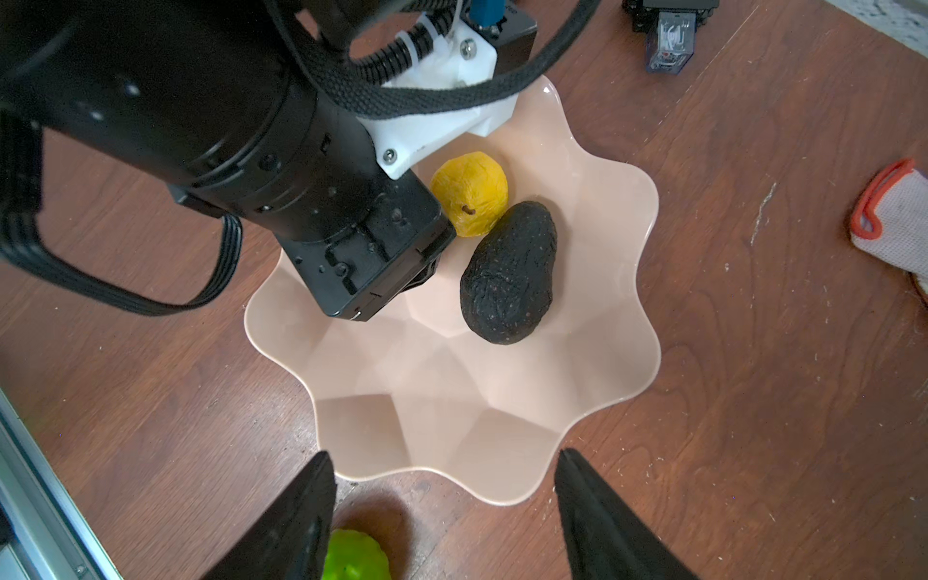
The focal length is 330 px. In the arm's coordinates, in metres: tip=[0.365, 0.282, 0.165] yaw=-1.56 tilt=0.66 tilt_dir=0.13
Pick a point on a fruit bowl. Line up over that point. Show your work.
Fruit bowl: at (433, 399)
Where the gripper would land: (459, 400)
Error right in the image ~ -0.017 m
Error up in the image ~ 0.000 m
Image right, in the arm's axes = (cos(yaw), sin(yaw)) = (cos(-1.56), sin(-1.56)) = (0.011, -1.000)
Image up, in the arm's axes = (-sin(yaw), cos(yaw)) = (1.000, 0.011)
Move = error right * image right + error up * image up = -0.017 * (0.011, -1.000) + 0.000 * (1.000, 0.011) = (0.000, 0.017) m
Target = tip + move = (0.365, 0.282) + (0.000, 0.017) = (0.365, 0.299) m
Distance to move = sqrt(0.000**2 + 0.017**2) = 0.017 m
Lined up before the move (within 0.02 m)? 0.017 < 0.02, so yes
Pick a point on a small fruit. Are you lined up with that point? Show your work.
Small fruit: at (469, 182)
Where the gripper would land: (459, 400)
Error right in the image ~ 0.008 m
Error up in the image ~ 0.134 m
Image right, in the arm's axes = (cos(yaw), sin(yaw)) = (cos(-1.56), sin(-1.56)) = (0.011, -1.000)
Image up, in the arm's axes = (-sin(yaw), cos(yaw)) = (1.000, 0.011)
Move = error right * image right + error up * image up = 0.008 * (0.011, -1.000) + 0.134 * (1.000, 0.011) = (0.134, -0.007) m
Target = tip + move = (0.365, 0.282) + (0.134, -0.007) = (0.499, 0.275) m
Distance to move = sqrt(0.134**2 + (-0.007)**2) = 0.134 m
Lined up (within 0.02 m)? 0.134 >= 0.02, so no
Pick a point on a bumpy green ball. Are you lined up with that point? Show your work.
Bumpy green ball: at (355, 558)
Where the gripper would land: (459, 400)
Error right in the image ~ -0.063 m
Error up in the image ~ -0.086 m
Image right, in the arm's axes = (cos(yaw), sin(yaw)) = (cos(-1.56), sin(-1.56)) = (0.011, -1.000)
Image up, in the arm's axes = (-sin(yaw), cos(yaw)) = (1.000, 0.011)
Move = error right * image right + error up * image up = -0.063 * (0.011, -1.000) + (-0.086) * (1.000, 0.011) = (-0.087, 0.062) m
Target = tip + move = (0.365, 0.282) + (-0.087, 0.062) = (0.278, 0.344) m
Distance to move = sqrt((-0.087)**2 + 0.062**2) = 0.107 m
Lined up (within 0.02 m)? 0.107 >= 0.02, so no
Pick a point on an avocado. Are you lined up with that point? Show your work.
Avocado: at (507, 281)
Where the gripper would land: (459, 400)
Error right in the image ~ 0.032 m
Error up in the image ~ 0.070 m
Image right, in the arm's axes = (cos(yaw), sin(yaw)) = (cos(-1.56), sin(-1.56)) = (0.011, -1.000)
Image up, in the arm's axes = (-sin(yaw), cos(yaw)) = (1.000, 0.011)
Move = error right * image right + error up * image up = 0.032 * (0.011, -1.000) + 0.070 * (1.000, 0.011) = (0.070, -0.031) m
Target = tip + move = (0.365, 0.282) + (0.070, -0.031) = (0.435, 0.251) m
Distance to move = sqrt(0.070**2 + (-0.031)**2) = 0.077 m
Lined up (within 0.02 m)? 0.077 >= 0.02, so no
